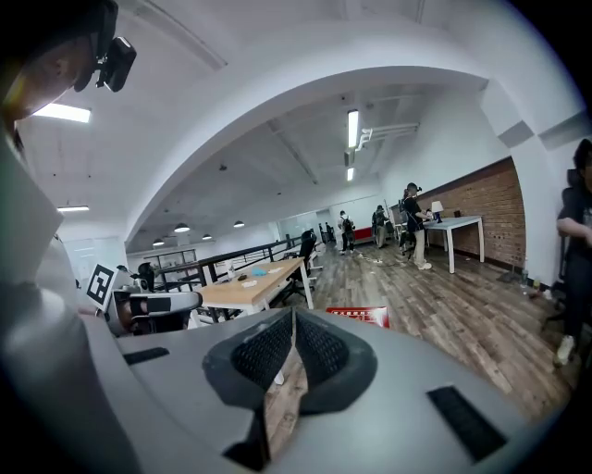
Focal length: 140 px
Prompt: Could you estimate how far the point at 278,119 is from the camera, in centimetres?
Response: 225.3 cm.

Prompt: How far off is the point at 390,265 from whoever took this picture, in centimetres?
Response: 266.6 cm.

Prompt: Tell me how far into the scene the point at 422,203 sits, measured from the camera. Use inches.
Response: 115.0 in.

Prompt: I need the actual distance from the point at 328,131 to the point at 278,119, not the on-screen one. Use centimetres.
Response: 137.2 cm.

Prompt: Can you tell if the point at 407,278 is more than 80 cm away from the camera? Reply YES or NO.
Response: YES.

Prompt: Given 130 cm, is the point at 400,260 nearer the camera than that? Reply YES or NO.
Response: NO.

